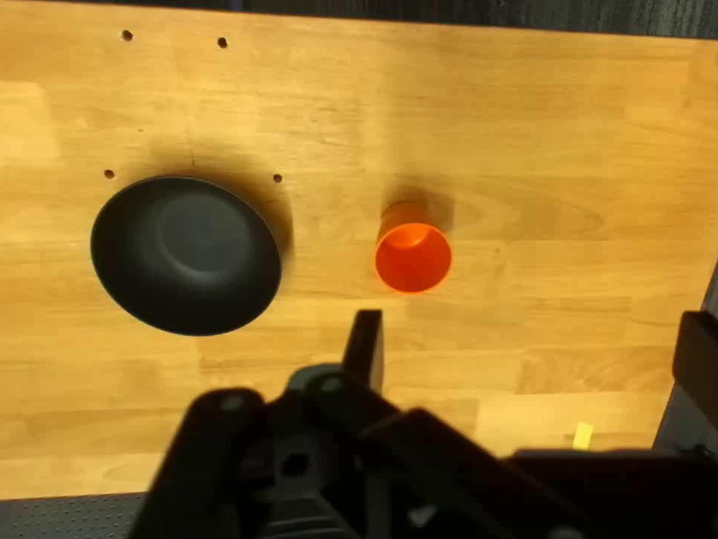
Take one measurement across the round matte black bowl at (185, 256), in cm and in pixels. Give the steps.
Physical size ≈ 15.7 cm
Opposite edges: (161, 329), (210, 183)
Size in pixels = √((210 - 161)² + (329 - 183)²) = 154 px
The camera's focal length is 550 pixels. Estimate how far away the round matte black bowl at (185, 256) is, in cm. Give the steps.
Distance from the camera = focal length × physical size / size in pixels = 550 × 15.7 / 154 = 56.1 cm
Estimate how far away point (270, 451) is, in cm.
10.9
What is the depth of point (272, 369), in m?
0.674
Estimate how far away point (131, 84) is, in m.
0.503
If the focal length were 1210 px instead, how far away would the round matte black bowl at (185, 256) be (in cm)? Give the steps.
Distance from the camera = focal length × physical size / size in pixels = 1210 × 15.7 / 154 = 123.4 cm
